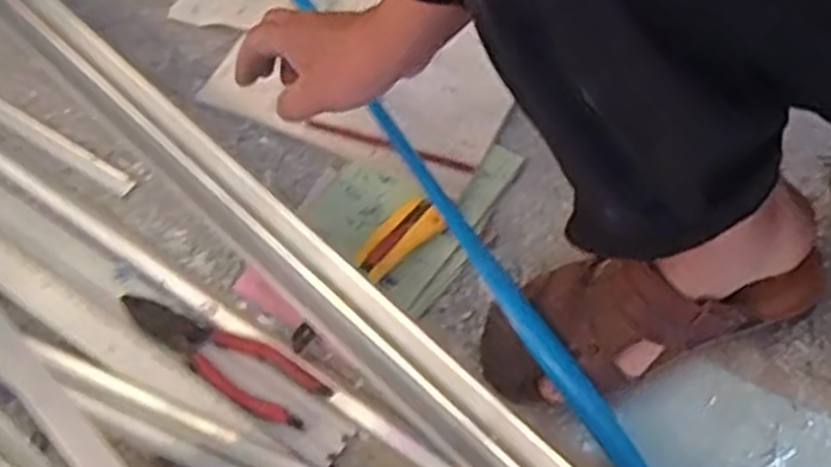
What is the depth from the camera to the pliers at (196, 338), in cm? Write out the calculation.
Opposite edges: (121, 300), (302, 421)
Actual size across the view ~ 16.3 cm
Size in the image = sqrt((302 - 121)**2 + (421 - 300)**2) = 218 px
Focal length ~ 870 px
Distance from the camera = focal length * actual size / size in the image = 870 * 16.3 / 218 = 65.1 cm
